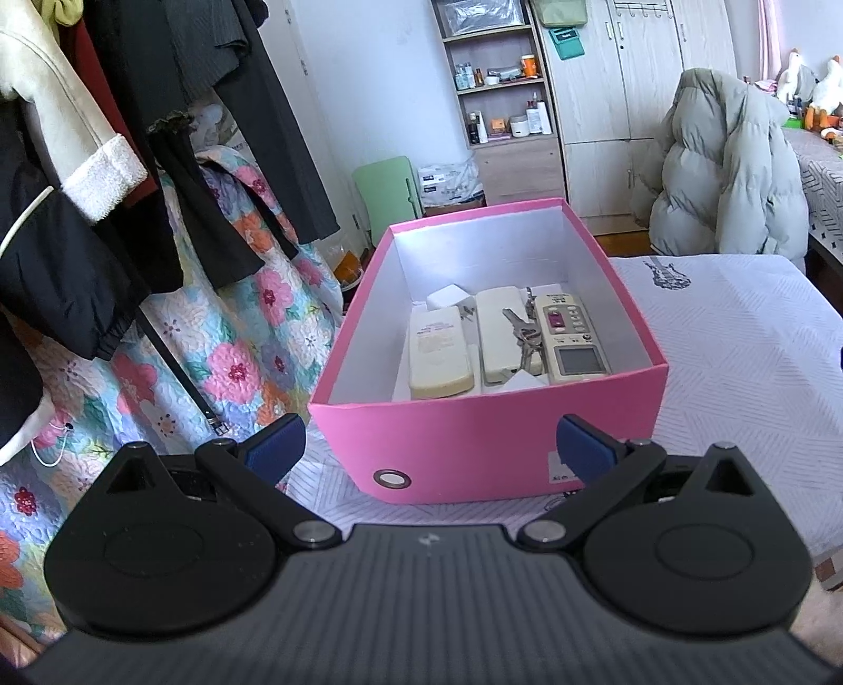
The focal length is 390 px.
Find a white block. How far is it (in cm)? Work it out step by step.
Pixel: (448, 297)
Endpoints: (428, 295), (473, 302)
Size in the image = sqrt((473 - 428)^2 + (302 - 295)^2) = 46 px
True size ≈ 5.4 cm
Depth = focal length * true size / size in the image = 390 * 5.4 / 46 = 45.8 cm
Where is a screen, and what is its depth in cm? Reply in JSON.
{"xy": [580, 360], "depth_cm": 31.5}
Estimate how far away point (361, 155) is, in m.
2.319
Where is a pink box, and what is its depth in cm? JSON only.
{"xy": [489, 442], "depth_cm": 21.0}
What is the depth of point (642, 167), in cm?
123.1
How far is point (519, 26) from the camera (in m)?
1.467
